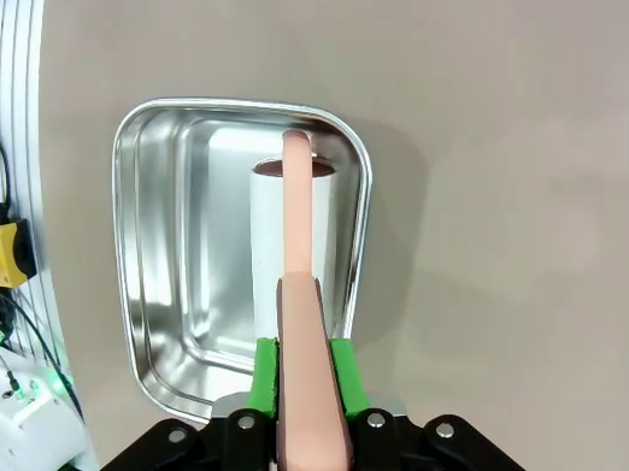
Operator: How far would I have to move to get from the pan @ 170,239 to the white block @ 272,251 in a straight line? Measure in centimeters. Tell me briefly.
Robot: Straight line: 8.5 centimeters.
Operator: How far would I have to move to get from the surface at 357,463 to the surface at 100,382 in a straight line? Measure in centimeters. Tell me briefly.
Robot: Straight line: 31.7 centimeters.
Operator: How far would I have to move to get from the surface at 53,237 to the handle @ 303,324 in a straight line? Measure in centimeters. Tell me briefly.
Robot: Straight line: 24.7 centimeters.
